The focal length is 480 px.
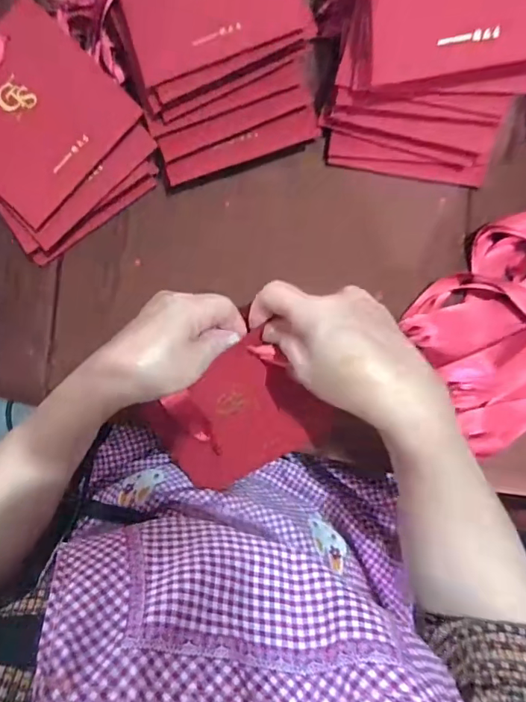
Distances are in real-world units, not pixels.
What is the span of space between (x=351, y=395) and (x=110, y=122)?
1.052 ft

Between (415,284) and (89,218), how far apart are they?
0.30 metres

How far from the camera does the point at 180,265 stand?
0.46 m

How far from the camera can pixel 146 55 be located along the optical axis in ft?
1.39

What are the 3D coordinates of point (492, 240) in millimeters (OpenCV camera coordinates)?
(193, -93, 491)

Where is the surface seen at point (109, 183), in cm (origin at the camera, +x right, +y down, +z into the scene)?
(-15.0, -15.2, 44.2)

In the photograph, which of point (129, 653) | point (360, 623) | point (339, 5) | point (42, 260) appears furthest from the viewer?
point (339, 5)

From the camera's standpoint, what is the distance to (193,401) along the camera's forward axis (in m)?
0.37

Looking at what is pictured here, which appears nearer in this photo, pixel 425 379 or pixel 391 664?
pixel 391 664

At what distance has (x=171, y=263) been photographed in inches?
18.26

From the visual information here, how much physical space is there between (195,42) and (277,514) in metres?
0.41

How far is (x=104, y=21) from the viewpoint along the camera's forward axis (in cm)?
46.5

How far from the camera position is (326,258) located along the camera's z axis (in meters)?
0.48

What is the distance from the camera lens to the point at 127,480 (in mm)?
443

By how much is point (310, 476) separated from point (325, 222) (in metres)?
0.25

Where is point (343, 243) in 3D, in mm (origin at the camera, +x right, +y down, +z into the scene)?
(65, -95, 487)

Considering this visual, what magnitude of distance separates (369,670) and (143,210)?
41.1cm

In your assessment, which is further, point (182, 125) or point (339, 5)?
point (339, 5)

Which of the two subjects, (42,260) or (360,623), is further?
(42,260)

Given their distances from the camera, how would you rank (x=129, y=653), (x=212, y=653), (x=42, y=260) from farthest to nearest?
1. (x=42, y=260)
2. (x=212, y=653)
3. (x=129, y=653)

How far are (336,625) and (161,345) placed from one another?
7.73 inches

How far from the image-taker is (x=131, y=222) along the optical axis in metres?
0.47

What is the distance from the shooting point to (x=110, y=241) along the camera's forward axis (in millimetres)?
461
